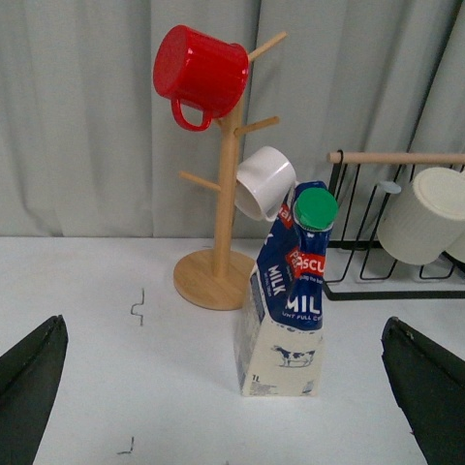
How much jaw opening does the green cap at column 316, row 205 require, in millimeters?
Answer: approx. 29 mm
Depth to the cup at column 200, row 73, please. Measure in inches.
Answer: approx. 13.6 in
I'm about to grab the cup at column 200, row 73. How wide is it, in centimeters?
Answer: approx. 8.9 cm
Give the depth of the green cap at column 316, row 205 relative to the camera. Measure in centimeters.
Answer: approx. 28.3 cm
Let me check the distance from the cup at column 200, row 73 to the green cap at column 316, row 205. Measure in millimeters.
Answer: approx. 162 mm
